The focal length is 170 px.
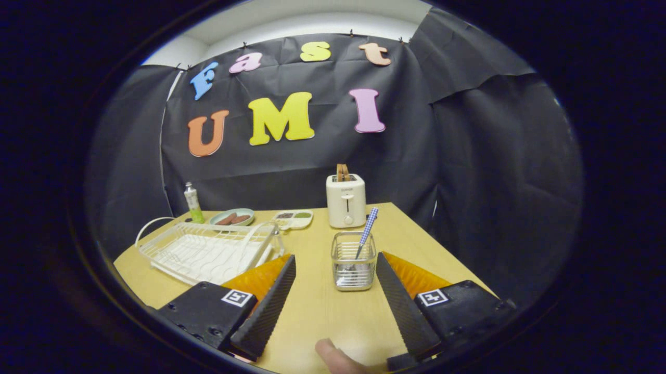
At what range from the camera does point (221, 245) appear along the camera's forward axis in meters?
0.382

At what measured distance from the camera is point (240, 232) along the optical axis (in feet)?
1.624

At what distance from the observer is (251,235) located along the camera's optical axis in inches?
10.64

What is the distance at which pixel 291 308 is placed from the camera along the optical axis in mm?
209

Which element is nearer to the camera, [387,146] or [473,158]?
[473,158]

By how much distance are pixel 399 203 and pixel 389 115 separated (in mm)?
556

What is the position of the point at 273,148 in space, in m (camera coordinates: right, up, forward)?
(-0.312, 0.242, 0.754)

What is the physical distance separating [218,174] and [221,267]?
0.658 meters

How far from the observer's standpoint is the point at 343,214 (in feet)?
1.668

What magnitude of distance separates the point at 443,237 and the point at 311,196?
0.779m

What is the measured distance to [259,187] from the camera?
784 mm

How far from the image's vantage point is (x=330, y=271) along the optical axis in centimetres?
32.5

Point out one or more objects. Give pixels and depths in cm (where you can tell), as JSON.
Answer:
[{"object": "spoon", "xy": [368, 226]}, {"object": "white divided tray", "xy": [293, 218], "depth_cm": 60.8}, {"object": "white wire dish rack", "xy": [208, 251]}, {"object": "cream toaster", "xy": [346, 200], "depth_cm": 49.8}, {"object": "small clear wire basket", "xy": [354, 266]}, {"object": "small green bottle", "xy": [193, 203]}]

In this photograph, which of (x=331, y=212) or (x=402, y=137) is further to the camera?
(x=402, y=137)

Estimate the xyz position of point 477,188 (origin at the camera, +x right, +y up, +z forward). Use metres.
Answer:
(0.599, 0.013, 0.530)

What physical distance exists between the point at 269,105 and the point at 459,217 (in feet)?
3.786

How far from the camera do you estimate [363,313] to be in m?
0.196

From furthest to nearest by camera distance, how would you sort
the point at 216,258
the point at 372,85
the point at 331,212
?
the point at 372,85
the point at 331,212
the point at 216,258
